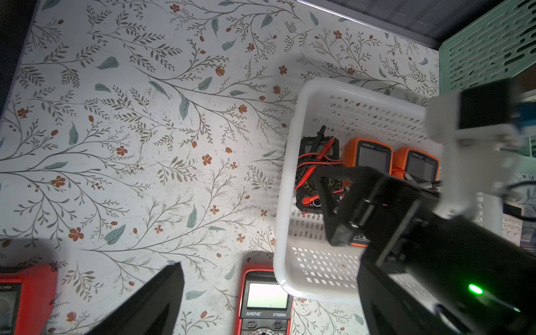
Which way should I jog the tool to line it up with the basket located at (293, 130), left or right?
right
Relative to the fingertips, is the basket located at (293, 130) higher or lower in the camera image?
higher
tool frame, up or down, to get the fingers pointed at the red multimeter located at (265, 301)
down
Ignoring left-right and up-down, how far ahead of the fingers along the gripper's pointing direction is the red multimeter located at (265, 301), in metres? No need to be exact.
0.11 m
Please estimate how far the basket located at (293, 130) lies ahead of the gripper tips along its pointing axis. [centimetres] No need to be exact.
17 cm
